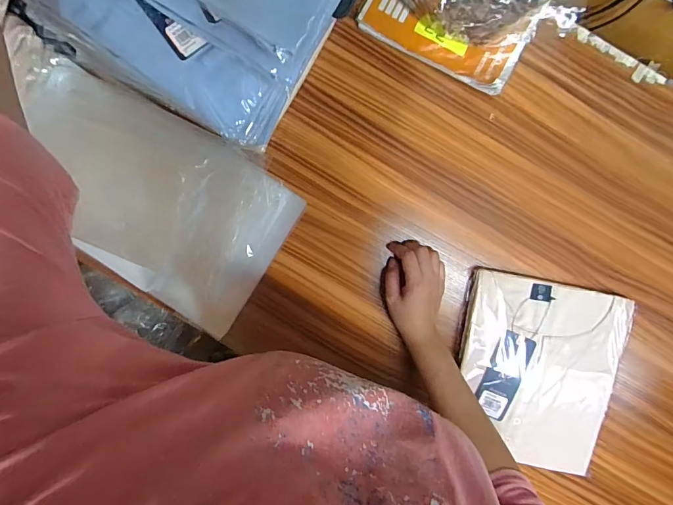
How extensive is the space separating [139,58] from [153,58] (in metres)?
0.016

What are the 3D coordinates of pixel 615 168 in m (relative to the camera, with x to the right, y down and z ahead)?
(0.374, -0.113, 0.511)

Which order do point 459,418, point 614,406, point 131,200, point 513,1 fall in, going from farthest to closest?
point 614,406, point 131,200, point 459,418, point 513,1

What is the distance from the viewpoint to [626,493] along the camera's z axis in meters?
0.564

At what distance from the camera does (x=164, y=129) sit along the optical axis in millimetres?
477

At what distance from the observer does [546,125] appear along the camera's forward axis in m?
0.509

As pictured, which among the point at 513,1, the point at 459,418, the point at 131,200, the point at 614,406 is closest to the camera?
the point at 513,1

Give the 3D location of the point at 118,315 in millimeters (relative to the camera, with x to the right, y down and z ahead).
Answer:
(-326, 94, 570)

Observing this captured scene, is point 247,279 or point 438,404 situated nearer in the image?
point 438,404

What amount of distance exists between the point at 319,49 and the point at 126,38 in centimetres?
23.0

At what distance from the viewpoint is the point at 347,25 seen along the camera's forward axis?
49.0cm

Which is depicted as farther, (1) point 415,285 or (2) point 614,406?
(2) point 614,406

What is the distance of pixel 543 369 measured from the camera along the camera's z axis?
1.690 feet

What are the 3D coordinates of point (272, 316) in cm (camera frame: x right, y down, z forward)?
(-9.3, 9.3, 55.0)

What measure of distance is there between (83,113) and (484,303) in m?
0.574

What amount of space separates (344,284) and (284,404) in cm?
29.1

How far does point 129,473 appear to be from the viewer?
17.8cm

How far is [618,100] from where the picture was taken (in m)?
0.495

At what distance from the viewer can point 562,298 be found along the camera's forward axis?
510 millimetres

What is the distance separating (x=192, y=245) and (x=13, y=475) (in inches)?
14.44

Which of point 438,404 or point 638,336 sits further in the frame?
point 638,336

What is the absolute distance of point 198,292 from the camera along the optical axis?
0.522 m

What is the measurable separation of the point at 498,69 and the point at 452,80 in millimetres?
57
